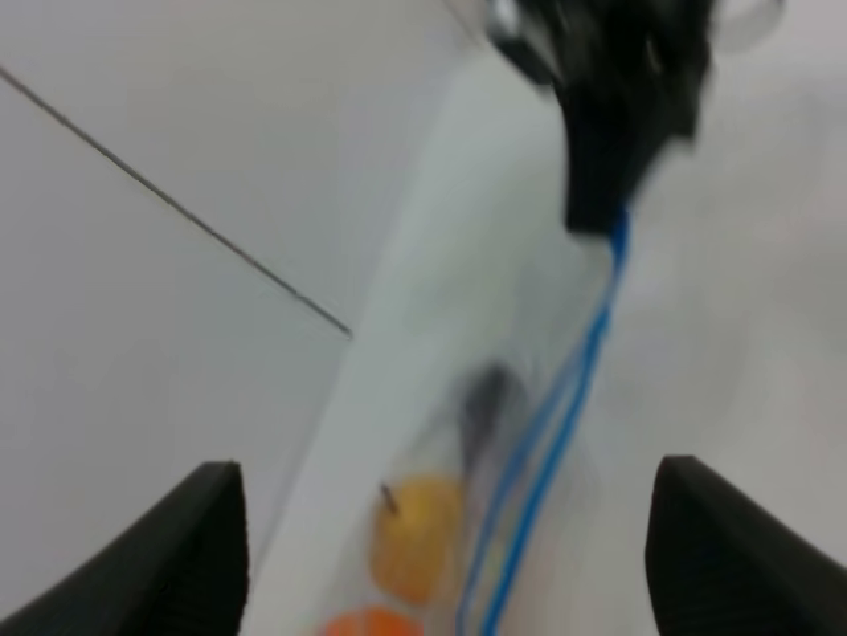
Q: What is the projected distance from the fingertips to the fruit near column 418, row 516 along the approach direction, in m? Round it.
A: 0.27
